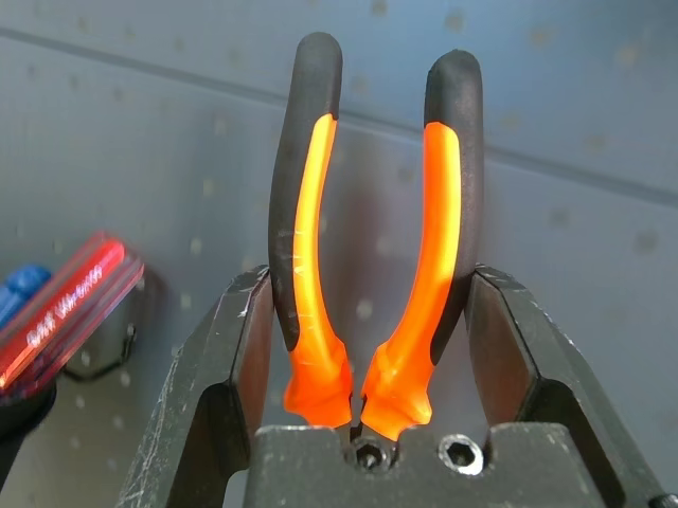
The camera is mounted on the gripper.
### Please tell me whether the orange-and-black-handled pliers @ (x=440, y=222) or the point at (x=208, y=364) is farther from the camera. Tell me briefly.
Looks like the orange-and-black-handled pliers @ (x=440, y=222).

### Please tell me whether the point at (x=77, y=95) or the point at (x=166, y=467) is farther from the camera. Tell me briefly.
Looks like the point at (x=77, y=95).

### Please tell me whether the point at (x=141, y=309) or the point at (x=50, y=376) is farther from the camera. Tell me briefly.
Looks like the point at (x=141, y=309).

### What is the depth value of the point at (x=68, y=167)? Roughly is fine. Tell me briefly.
Approximately 19 cm.

